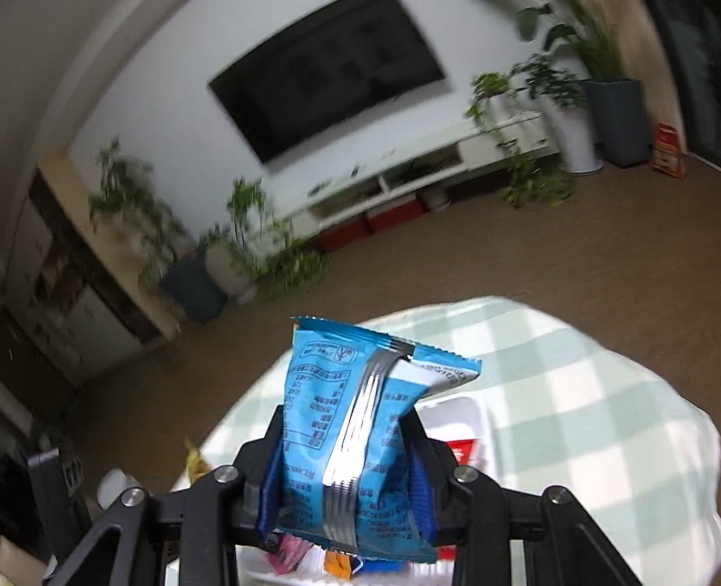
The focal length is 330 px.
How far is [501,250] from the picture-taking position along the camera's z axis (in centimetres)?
137.5

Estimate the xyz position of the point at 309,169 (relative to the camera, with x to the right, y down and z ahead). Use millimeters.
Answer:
(-338, -865, 2107)

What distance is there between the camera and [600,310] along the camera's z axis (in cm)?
87.8

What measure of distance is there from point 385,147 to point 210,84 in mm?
1307

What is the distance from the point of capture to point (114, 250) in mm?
2387

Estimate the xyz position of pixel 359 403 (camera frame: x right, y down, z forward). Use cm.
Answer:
(0.0, 3.1, 8.9)

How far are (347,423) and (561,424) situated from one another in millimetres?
273

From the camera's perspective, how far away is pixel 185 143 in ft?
6.539

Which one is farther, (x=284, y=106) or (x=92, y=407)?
(x=92, y=407)

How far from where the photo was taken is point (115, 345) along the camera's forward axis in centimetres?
297.6

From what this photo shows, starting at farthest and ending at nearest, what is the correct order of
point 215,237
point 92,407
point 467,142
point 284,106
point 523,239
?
point 92,407 → point 215,237 → point 284,106 → point 467,142 → point 523,239

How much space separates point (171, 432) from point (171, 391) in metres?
0.465

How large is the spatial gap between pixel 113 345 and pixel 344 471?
13.609 ft

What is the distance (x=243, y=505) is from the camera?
2.42 inches

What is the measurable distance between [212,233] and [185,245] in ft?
1.254

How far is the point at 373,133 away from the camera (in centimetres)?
193.7

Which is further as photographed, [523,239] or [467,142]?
[467,142]

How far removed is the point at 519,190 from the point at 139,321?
3426 mm

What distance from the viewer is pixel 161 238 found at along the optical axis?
220.3 cm

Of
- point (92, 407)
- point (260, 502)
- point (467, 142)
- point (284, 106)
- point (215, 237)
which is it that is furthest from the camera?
point (92, 407)

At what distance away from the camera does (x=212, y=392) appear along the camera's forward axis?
64.02 inches

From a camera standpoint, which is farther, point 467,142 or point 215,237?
point 215,237

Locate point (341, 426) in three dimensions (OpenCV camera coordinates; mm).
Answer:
(-5, 37, 85)
